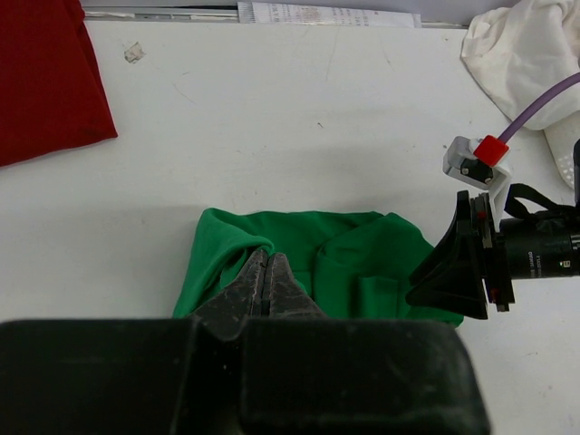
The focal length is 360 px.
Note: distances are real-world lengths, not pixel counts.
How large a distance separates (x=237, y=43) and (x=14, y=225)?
14.56 inches

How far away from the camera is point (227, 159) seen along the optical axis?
18.32 inches

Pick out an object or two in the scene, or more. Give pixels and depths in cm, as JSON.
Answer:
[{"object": "red t-shirt", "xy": [45, 82], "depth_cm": 40.2}, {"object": "green cloth", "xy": [362, 263], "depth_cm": 44.6}]

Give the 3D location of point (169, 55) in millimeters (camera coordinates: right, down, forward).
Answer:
(-155, -224, 480)

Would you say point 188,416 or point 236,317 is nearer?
point 188,416

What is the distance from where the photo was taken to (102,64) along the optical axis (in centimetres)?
45.5

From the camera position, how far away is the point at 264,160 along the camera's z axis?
47.7 cm

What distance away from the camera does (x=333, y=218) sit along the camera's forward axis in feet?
1.522

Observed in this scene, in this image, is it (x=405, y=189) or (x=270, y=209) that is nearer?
(x=270, y=209)

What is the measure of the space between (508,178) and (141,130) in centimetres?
40.4

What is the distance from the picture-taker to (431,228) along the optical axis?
514 millimetres

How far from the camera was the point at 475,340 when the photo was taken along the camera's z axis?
0.490 meters

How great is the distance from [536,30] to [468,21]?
0.392ft

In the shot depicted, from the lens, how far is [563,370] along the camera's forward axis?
1.680 feet

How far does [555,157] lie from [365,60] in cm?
36.0

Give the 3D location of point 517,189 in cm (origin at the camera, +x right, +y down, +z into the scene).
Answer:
(20.3, -2.7, 30.5)

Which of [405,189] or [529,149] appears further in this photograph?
[529,149]

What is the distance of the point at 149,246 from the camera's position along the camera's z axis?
418 mm
